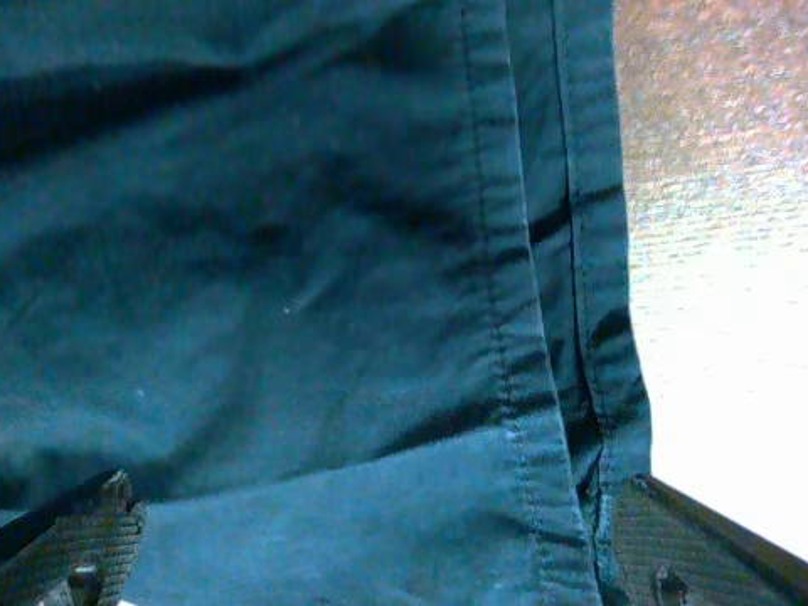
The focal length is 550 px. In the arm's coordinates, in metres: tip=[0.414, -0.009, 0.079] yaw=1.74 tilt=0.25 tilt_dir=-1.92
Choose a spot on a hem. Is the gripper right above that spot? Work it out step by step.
Hem: at (547, 388)
Going straight down, the gripper lands at: (435, 330)
Offset right in the picture ~ 0.036 m
Offset up in the picture ~ -0.015 m
Picture right, in the arm's axes = (cos(yaw), sin(yaw)) = (cos(1.74), sin(1.74)) = (-0.168, 0.986)
Picture up, in the arm's axes = (-sin(yaw), cos(yaw)) = (-0.986, -0.168)
Move = offset right * picture right + offset up * picture up = 0.036 * (-0.168, 0.986) + (-0.015) * (-0.986, -0.168) = (0.009, 0.038) m
New position = tip + move = (0.414, -0.009) + (0.009, 0.038) = (0.423, 0.029) m
Length of the move = sqrt(0.009**2 + 0.038**2) = 0.039 m
Lined up (within 0.02 m)? 0.039 >= 0.02, so no
